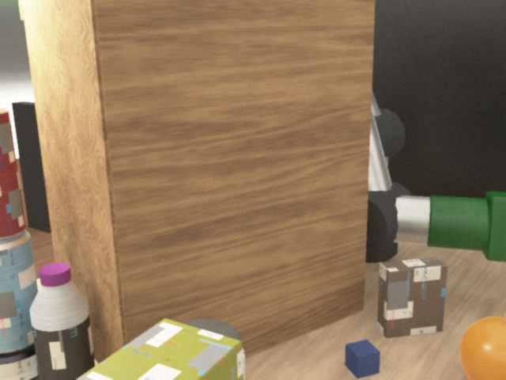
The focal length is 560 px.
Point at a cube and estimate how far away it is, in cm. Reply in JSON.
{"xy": [362, 359], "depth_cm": 59.2}
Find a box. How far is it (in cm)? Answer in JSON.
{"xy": [411, 297], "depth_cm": 66.3}
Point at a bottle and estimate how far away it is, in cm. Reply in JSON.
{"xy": [61, 326], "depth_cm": 55.2}
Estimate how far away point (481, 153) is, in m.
1.081
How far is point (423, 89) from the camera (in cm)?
111.6
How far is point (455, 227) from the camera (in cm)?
72.5
